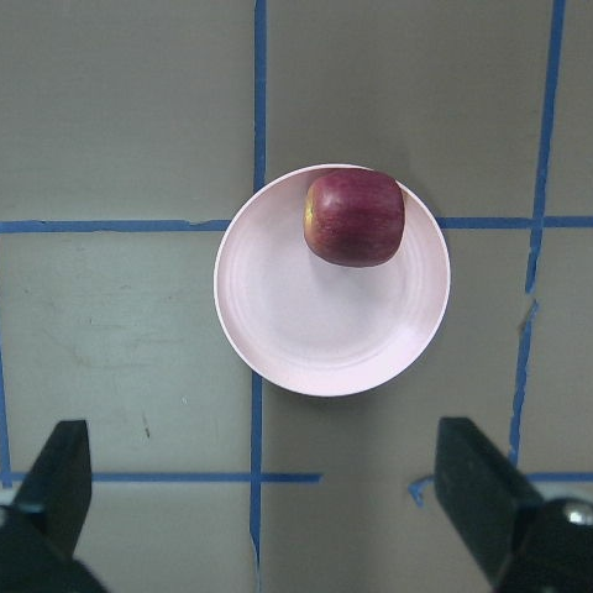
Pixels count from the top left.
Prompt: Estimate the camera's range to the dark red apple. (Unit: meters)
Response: 0.420

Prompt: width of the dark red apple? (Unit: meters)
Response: 0.074

